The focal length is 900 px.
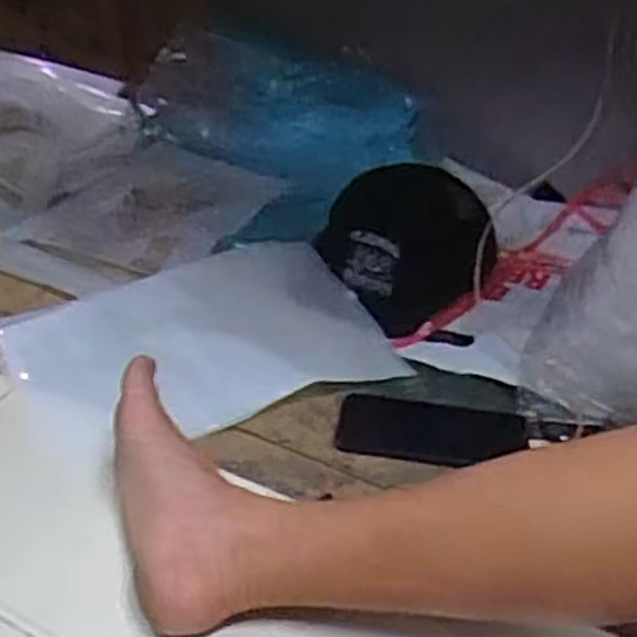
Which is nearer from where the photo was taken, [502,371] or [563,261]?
[502,371]

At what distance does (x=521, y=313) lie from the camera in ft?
3.159

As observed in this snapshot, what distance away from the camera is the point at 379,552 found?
55.7cm

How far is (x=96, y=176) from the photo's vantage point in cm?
127.3

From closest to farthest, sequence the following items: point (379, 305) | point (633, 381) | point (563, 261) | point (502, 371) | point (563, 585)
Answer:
point (563, 585)
point (633, 381)
point (502, 371)
point (379, 305)
point (563, 261)

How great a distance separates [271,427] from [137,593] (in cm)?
21.5

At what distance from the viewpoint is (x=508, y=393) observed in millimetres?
817

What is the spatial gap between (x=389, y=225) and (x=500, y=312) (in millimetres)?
151

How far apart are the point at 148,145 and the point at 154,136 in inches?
1.03

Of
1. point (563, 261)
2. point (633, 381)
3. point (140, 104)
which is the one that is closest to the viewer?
point (633, 381)

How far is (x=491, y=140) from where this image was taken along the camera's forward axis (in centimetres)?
131.7

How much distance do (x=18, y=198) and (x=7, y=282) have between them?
12.6cm

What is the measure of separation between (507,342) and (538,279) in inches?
6.34

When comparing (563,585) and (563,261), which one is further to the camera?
(563,261)

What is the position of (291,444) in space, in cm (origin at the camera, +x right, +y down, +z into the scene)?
(-2.3, 10.6, 75.6)

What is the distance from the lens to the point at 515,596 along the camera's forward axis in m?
0.536

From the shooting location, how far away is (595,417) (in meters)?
0.781

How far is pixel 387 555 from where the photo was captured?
1.825 ft

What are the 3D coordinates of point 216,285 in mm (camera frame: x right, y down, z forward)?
(-105, -34, 929)

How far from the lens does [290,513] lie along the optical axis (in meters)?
0.580

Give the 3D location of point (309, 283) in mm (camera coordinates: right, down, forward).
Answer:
(-10, -36, 943)

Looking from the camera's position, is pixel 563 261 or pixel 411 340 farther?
pixel 563 261

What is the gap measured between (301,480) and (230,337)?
0.731 feet
